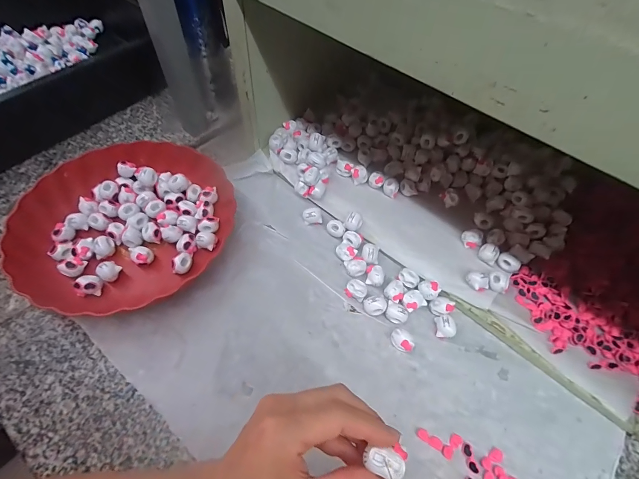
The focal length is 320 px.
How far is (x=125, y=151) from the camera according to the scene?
43.7cm

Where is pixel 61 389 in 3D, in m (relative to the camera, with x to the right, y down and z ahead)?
(-0.256, 0.149, 0.316)

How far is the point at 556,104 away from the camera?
19.4 centimetres

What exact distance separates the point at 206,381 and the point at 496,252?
0.36 m

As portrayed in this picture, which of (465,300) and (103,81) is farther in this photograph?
(103,81)

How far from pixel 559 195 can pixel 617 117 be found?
325 millimetres

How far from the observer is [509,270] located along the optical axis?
391 mm

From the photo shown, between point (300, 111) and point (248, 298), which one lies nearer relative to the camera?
point (248, 298)

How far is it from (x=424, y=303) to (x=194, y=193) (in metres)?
0.33

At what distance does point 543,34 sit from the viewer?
179mm

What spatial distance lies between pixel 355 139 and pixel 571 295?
1.159 ft

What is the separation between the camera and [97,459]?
288 mm

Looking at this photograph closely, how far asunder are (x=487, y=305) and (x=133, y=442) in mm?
391

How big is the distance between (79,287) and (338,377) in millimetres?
303

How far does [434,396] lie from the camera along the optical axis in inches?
13.06

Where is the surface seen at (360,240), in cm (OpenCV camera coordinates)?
(5.3, 0.1, 41.4)

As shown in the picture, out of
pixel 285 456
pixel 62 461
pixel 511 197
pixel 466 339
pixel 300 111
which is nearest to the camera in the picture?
pixel 285 456

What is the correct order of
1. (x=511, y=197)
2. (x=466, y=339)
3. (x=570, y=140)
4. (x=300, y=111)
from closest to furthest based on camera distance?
1. (x=570, y=140)
2. (x=466, y=339)
3. (x=511, y=197)
4. (x=300, y=111)

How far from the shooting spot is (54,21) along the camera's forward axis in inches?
25.48

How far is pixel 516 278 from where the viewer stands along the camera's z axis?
39.1 cm

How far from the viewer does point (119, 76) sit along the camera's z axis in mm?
525

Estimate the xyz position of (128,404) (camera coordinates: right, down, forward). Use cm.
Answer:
(-18.7, 16.2, 31.3)

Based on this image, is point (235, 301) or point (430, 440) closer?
point (430, 440)
